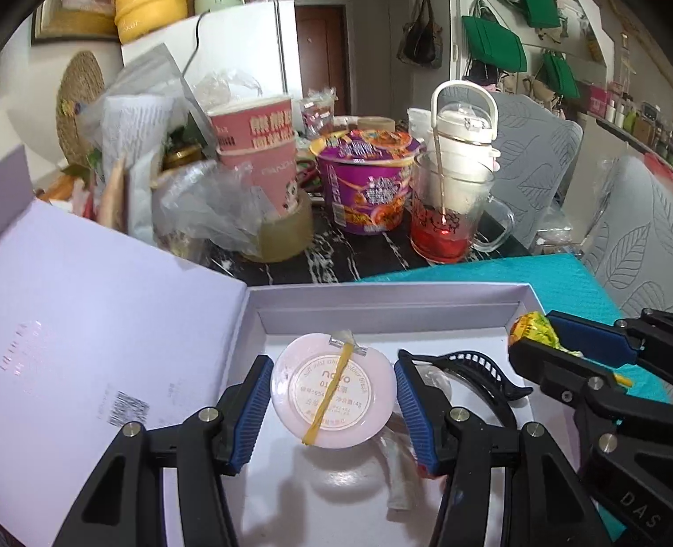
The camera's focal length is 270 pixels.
Question: Give me the range from the camera to the point at (148, 261). Use inches. Leave out the unit.
Answer: 5.9

Question: Can you estimate how far the point at (270, 210) is from the round pink compact near (333, 391) in inches? Leave out the unit.
Answer: 8.6

Question: depth of the open lilac box near (389, 301)
Use inches. Leave out the unit.
Answer: 7.5

Question: how far is the point at (257, 250) from the open lilac box near (389, 301) in real life
Use inches. Leave out the unit.
Answer: 4.9

Question: Say the depth of the round pink compact near (333, 391). Use inches. Leave out the unit.
Answer: 4.1

Question: I'm wondering how far the point at (463, 81) is from the point at (332, 139). Use inches. Leave out the unit.
Answer: 7.9

Question: which one is more distant the point at (147, 201) or the point at (552, 299)
Answer: point at (552, 299)

